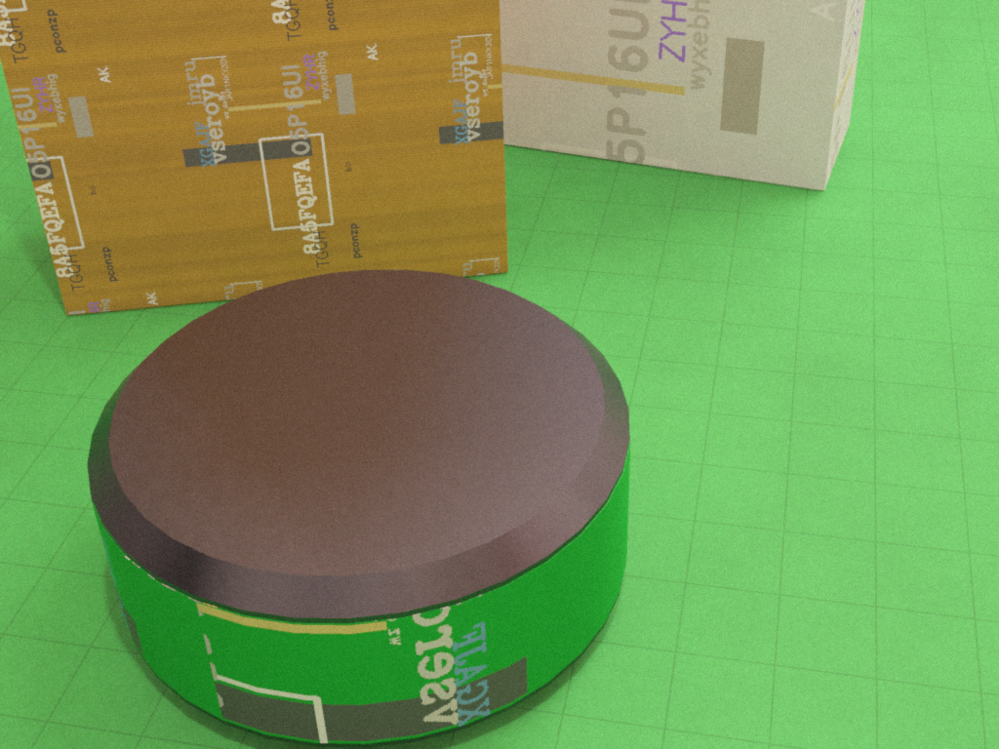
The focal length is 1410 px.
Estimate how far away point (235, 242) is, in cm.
29.9
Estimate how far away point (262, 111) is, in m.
0.282
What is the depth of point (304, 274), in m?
0.306
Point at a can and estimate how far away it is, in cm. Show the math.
Pixel: (365, 505)
Endpoints: (102, 540), (628, 476)
Apparent size = sqrt((628 - 102)^2 + (540 - 476)^2) = 530 px
Actual size ≈ 7.8 cm
Depth = focal length * actual size / apparent size = 1410 * 7.8 / 530 = 20.8 cm
